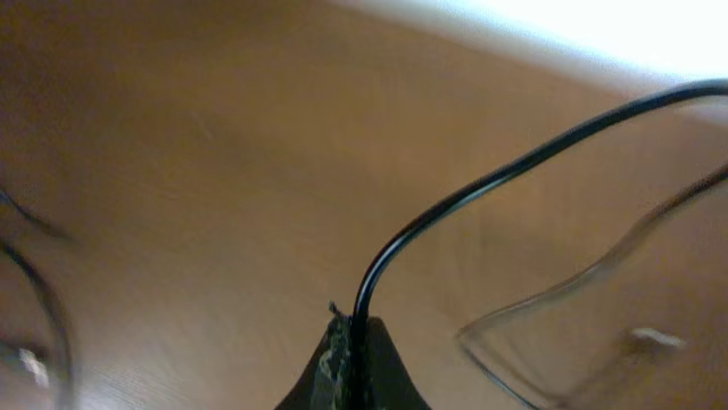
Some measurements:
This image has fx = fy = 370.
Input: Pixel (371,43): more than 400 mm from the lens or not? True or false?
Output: false
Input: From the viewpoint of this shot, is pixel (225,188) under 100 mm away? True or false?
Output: false
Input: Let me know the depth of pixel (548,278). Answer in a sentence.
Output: The camera is separated from pixel (548,278) by 273 mm.
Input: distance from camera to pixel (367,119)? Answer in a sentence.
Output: In camera coordinates, pixel (367,119) has a depth of 295 mm.
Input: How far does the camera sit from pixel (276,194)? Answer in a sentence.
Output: The camera is separated from pixel (276,194) by 294 mm.
